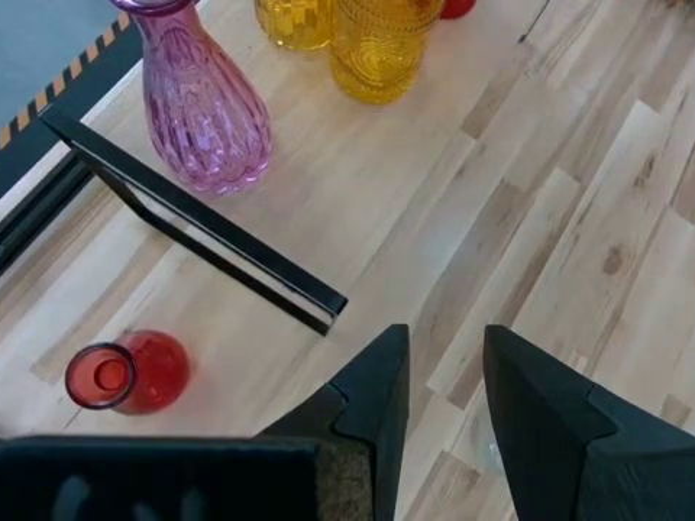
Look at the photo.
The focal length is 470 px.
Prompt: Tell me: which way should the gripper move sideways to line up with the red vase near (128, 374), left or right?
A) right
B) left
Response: B) left

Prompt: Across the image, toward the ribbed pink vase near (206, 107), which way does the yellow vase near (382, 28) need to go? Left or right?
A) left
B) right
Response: A) left

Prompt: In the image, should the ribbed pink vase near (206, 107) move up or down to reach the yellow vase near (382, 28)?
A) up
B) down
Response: A) up

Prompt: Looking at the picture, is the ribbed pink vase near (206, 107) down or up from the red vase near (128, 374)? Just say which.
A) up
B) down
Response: A) up

